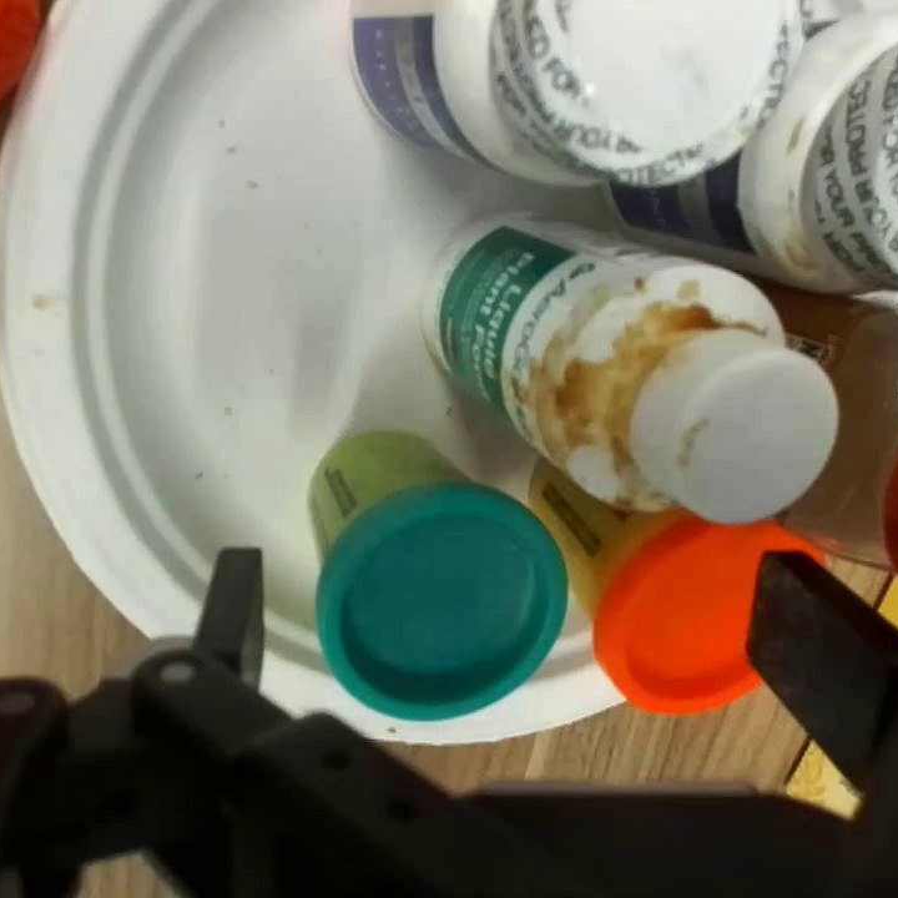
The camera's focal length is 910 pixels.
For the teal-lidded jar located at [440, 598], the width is 4.8 cm.
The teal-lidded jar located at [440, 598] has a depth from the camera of 18.2 cm.
